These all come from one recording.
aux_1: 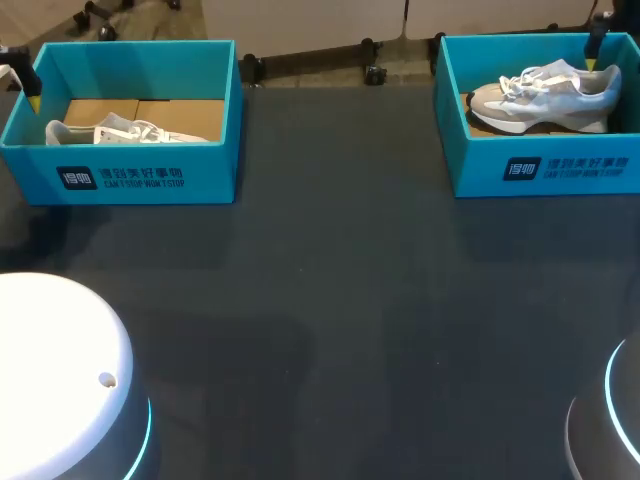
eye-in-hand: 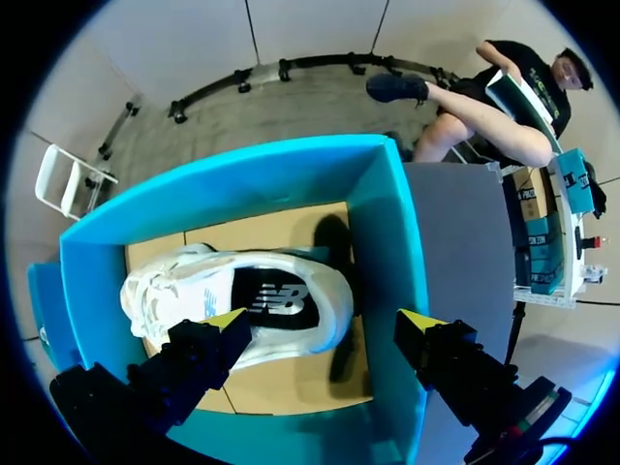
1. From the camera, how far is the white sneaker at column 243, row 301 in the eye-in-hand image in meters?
0.183 m.
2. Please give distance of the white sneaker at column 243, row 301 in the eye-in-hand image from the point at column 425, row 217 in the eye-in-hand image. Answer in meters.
0.249 m.
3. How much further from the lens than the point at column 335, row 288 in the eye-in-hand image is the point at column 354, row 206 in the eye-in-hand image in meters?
0.084 m.
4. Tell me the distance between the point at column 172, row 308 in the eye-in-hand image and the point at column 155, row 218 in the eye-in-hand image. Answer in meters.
0.086 m.
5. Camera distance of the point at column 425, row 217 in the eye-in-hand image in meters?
0.257 m.
